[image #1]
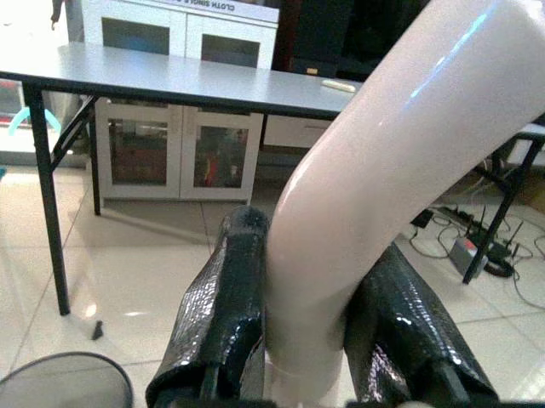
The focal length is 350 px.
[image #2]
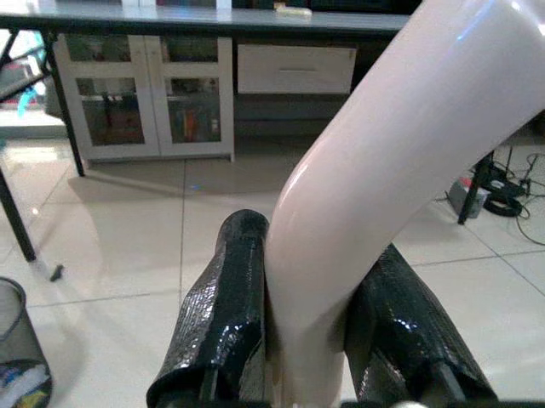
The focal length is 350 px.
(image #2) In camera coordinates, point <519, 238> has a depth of 111 cm.
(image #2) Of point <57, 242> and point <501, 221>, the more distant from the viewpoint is point <501, 221>.
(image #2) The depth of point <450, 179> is 6 cm.
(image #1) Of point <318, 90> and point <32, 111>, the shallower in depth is point <32, 111>.
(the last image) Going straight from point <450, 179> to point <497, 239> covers 126 cm.
